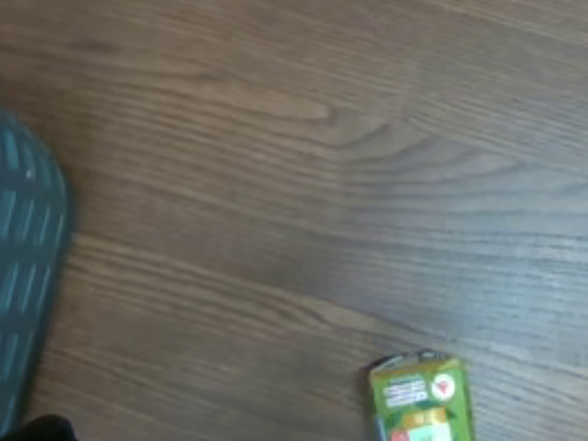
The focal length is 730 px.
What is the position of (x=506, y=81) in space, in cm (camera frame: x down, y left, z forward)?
(-9.4, -14.3, 46.8)

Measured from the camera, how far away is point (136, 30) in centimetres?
50.6

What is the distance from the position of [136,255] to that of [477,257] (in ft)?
0.707

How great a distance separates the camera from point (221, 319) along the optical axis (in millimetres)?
473

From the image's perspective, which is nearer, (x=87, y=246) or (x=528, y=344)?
(x=528, y=344)

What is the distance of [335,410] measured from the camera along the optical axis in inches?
17.97

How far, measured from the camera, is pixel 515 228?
45.5cm

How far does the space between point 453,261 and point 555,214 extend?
0.245 ft

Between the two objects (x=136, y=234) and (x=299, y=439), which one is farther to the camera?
(x=136, y=234)

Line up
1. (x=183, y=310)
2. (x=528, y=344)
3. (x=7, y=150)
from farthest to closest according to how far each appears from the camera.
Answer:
(x=183, y=310) > (x=528, y=344) > (x=7, y=150)

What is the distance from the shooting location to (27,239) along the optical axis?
41.0 cm

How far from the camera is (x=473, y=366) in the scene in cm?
44.8

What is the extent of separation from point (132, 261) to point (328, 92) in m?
0.164

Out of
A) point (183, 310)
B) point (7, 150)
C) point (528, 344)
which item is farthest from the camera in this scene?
point (183, 310)

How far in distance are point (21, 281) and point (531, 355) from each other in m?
0.295

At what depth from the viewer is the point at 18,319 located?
1.396 feet

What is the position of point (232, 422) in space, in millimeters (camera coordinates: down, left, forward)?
(124, 35, 464)

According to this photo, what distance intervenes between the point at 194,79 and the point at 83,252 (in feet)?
0.428

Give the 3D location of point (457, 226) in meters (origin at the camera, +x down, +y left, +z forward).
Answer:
(0.004, -0.107, 0.460)

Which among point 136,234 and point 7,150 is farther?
point 136,234

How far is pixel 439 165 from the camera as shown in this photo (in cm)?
46.7

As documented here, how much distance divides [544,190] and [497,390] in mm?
133

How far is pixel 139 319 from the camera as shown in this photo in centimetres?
48.0
